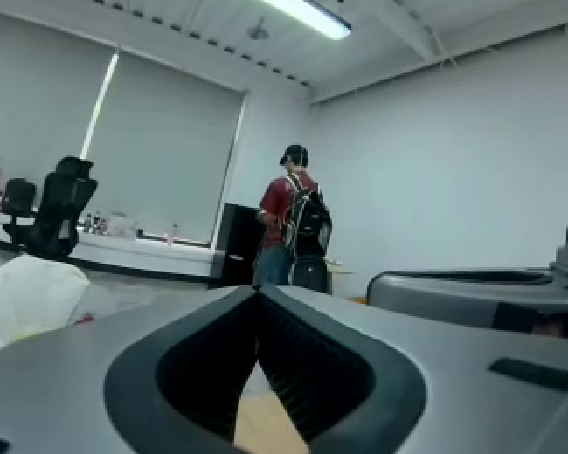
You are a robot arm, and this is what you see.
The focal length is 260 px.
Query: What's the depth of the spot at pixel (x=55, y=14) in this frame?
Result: 1.7 meters.
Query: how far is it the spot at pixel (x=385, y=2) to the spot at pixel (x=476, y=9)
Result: 0.8 meters.
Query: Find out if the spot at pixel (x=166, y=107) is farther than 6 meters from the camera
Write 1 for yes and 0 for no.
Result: 0
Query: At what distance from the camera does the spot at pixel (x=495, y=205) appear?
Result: 1.9 meters.
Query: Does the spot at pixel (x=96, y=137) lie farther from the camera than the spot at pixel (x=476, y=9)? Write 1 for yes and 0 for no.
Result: 1
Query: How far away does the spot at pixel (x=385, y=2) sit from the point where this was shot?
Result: 1.6 meters.
